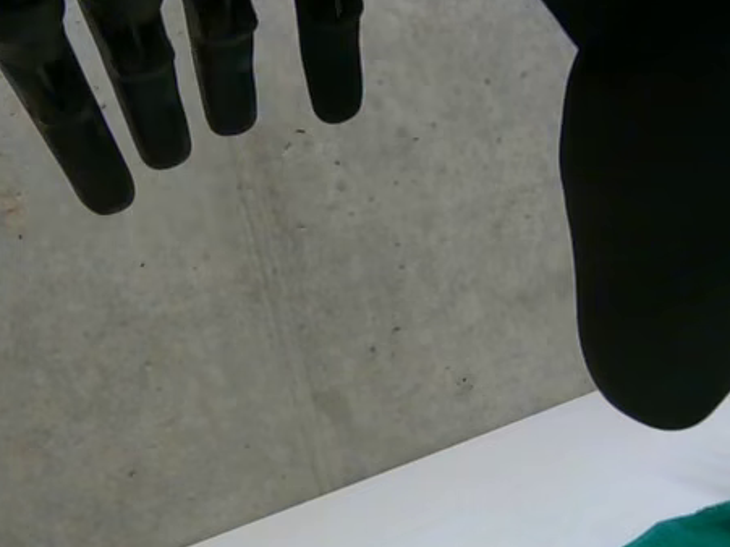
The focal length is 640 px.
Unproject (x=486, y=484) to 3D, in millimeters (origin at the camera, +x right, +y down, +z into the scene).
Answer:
(129, 225, 666)

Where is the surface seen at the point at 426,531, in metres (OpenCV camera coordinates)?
(0.058, 0.244, 0.586)

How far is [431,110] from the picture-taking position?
0.821m

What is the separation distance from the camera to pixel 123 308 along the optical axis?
677mm

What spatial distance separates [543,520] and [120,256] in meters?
0.500

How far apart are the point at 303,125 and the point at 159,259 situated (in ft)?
0.753

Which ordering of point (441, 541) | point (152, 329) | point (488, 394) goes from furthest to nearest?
1. point (488, 394)
2. point (152, 329)
3. point (441, 541)

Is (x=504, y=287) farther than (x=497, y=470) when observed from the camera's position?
Yes

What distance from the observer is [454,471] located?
725 millimetres

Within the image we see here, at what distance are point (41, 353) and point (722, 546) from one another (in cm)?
63.6

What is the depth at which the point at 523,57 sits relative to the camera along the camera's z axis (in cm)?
87.3

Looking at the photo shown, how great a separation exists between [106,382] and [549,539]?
18.50 inches

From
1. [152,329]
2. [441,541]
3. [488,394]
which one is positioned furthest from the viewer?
[488,394]

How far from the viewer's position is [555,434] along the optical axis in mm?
763

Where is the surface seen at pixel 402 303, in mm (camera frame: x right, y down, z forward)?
(46, 38, 798)

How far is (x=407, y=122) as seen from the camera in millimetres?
808

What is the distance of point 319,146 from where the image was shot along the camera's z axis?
765 mm

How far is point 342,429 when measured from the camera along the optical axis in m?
0.764

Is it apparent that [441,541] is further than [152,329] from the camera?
No

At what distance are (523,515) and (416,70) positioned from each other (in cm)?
53.9

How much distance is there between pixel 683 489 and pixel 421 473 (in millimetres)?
291

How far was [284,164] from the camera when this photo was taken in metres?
0.748

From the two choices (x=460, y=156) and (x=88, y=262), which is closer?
(x=88, y=262)
